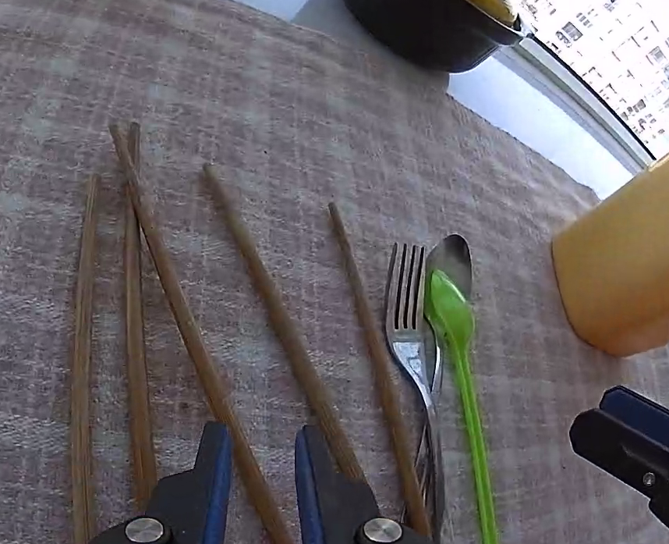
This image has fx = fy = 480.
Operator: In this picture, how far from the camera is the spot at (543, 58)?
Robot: Close to 58.2cm.
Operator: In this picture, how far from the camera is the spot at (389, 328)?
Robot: Close to 21.4cm.
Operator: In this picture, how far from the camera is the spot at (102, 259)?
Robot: Close to 15.5cm.
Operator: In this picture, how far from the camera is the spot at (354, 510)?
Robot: Close to 8.4cm.
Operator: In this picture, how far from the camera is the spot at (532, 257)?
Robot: Close to 32.4cm.
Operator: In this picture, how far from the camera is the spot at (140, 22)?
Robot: Close to 21.6cm.
